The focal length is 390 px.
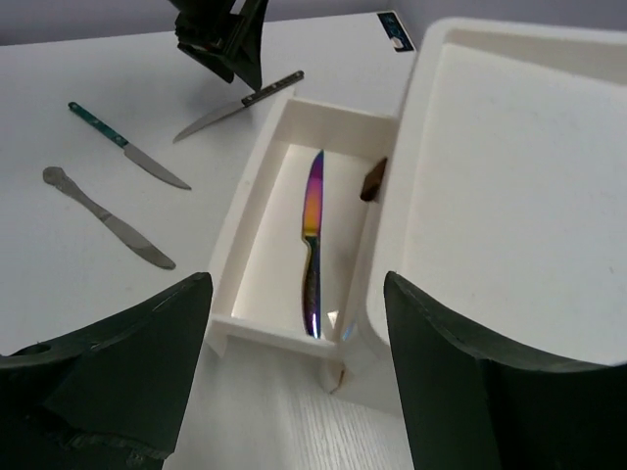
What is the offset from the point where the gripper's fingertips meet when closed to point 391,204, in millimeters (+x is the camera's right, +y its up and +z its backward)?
(51, 38, -71)

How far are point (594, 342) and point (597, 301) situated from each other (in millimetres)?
24

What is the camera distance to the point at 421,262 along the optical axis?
0.700 ft

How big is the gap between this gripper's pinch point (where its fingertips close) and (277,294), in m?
0.21

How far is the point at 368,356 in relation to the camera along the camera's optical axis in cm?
21.1

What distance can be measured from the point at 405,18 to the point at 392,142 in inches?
21.69

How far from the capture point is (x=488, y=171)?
0.25 meters

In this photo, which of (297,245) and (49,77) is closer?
(297,245)

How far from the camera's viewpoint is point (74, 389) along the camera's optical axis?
6.5cm

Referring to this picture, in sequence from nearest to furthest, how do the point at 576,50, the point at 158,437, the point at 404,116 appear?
the point at 158,437, the point at 404,116, the point at 576,50

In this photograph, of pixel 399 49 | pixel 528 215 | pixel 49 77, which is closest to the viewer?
pixel 528 215

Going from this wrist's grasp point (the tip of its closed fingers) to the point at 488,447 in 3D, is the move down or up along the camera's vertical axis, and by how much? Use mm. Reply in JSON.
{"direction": "down", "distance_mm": 20}

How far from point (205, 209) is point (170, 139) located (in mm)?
128

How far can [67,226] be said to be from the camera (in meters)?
0.47

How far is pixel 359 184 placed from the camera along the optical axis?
1.383ft

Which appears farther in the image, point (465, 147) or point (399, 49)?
point (399, 49)

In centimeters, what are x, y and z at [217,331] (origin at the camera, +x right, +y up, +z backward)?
(-7.6, -7.2, -30.3)

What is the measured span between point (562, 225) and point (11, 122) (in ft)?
2.19

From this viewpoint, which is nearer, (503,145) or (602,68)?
(503,145)

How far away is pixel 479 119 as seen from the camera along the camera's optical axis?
0.874 feet

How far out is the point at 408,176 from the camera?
23.0 cm

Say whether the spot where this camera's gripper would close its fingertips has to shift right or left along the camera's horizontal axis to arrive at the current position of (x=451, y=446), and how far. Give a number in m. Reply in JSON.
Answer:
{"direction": "right", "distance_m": 0.035}

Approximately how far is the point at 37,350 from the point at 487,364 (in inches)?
3.38

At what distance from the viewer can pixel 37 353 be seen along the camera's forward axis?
0.07 metres

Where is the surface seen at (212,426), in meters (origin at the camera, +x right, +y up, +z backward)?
(-0.102, -0.187, -0.383)

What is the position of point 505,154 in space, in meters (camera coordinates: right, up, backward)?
(0.127, 0.058, -0.254)

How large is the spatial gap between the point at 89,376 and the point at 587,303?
0.24 metres
